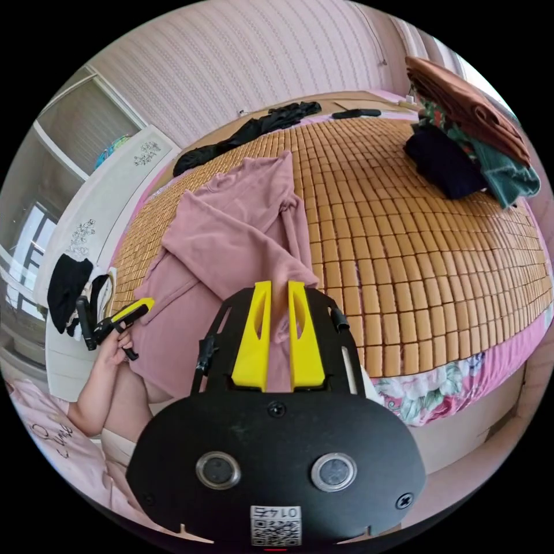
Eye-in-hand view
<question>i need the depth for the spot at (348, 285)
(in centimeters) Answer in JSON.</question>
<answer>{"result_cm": 22.4}</answer>
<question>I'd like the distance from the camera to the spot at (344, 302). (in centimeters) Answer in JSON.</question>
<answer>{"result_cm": 21.9}</answer>
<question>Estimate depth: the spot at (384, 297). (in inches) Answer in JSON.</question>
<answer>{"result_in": 7.9}</answer>
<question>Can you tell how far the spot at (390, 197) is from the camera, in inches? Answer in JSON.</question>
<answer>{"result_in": 9.8}</answer>
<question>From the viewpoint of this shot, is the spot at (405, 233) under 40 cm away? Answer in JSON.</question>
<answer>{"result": true}</answer>
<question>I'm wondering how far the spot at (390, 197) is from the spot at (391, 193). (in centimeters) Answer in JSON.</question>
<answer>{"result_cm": 1.7}</answer>
